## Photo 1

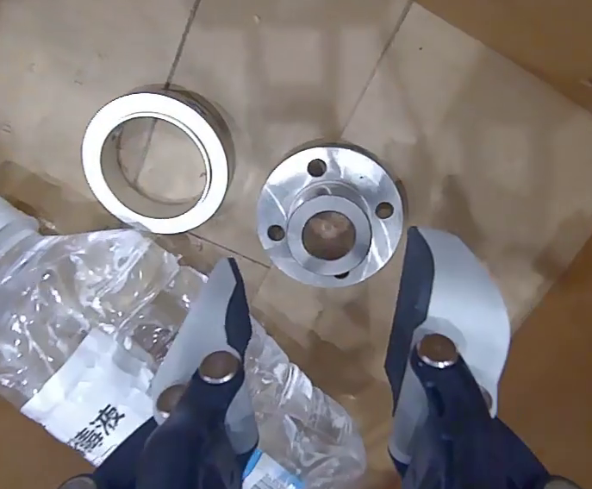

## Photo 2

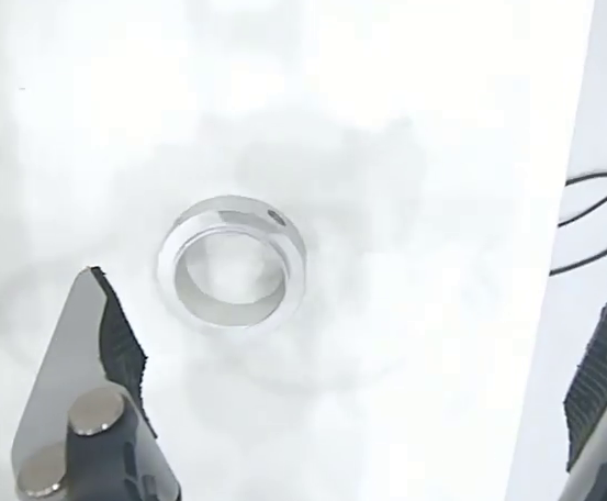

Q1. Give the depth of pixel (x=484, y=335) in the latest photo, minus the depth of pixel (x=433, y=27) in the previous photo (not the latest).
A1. 2.6 inches

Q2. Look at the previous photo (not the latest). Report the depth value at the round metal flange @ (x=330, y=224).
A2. 6.4 inches

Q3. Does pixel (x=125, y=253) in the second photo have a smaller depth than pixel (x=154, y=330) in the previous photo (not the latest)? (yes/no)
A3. no

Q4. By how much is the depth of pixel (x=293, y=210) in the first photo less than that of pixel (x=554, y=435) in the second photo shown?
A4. 32.1 inches

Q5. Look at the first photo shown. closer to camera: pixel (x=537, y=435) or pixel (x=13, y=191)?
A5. pixel (x=537, y=435)

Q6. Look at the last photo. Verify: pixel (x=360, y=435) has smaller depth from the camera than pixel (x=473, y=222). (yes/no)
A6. no

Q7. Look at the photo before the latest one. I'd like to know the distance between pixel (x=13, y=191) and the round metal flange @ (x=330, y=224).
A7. 5.0 inches

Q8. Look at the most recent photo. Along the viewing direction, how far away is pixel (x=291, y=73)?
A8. 6.6 inches

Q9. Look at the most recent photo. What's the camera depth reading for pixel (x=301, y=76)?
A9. 6.6 inches

